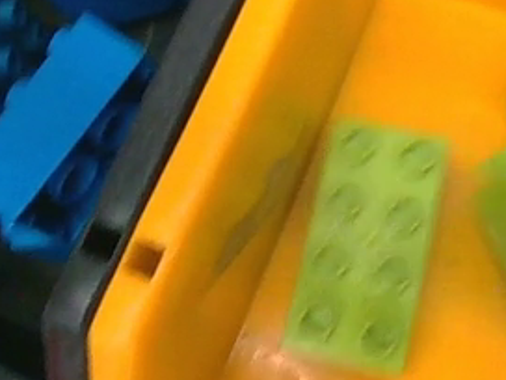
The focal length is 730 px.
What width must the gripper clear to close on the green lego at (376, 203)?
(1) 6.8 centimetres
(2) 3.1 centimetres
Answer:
(2) 3.1 centimetres
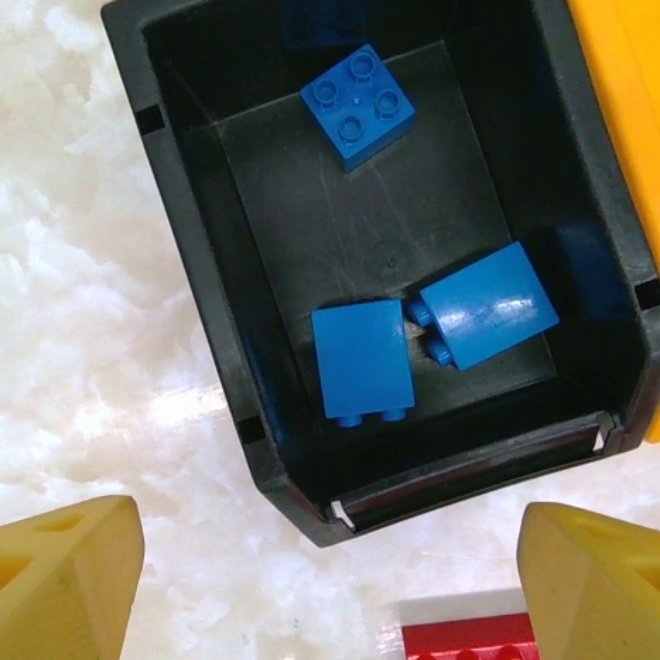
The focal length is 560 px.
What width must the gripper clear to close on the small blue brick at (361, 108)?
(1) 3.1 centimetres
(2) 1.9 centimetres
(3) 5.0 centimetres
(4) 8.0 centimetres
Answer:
(1) 3.1 centimetres
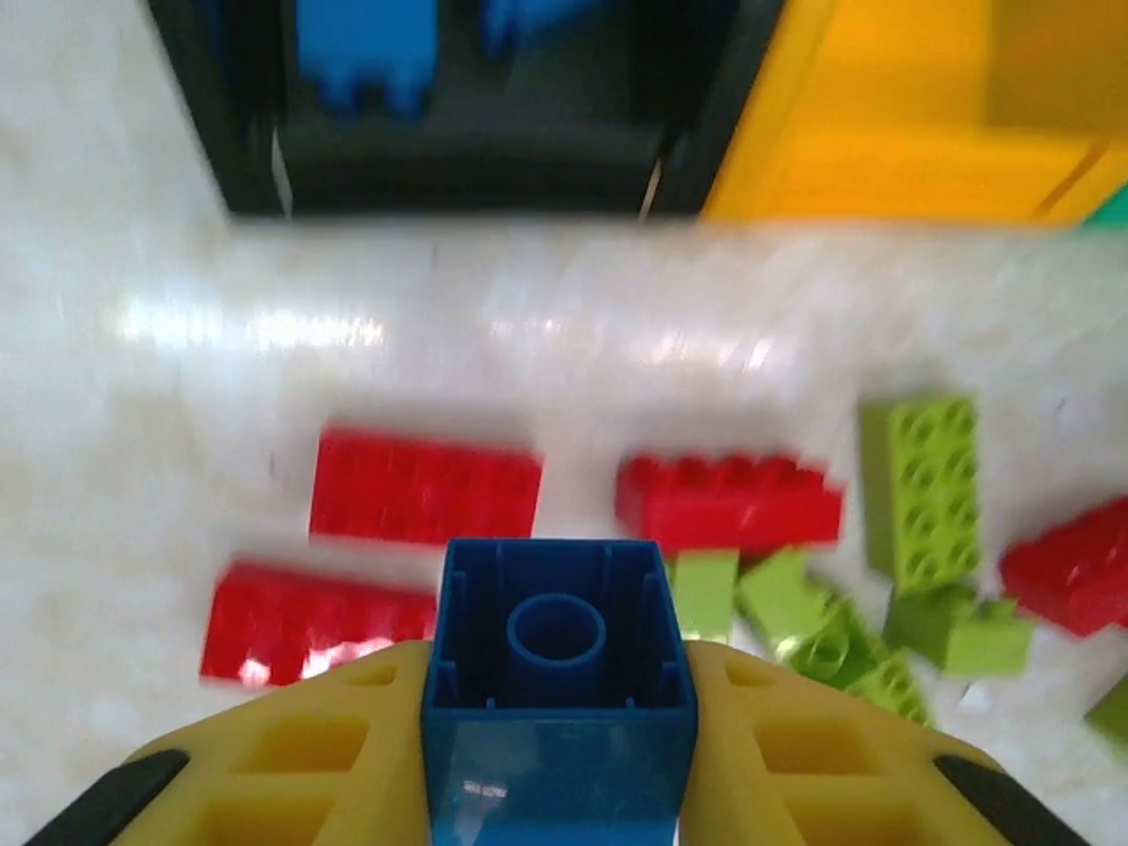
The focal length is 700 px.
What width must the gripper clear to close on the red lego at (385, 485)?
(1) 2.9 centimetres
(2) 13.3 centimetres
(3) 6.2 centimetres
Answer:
(1) 2.9 centimetres
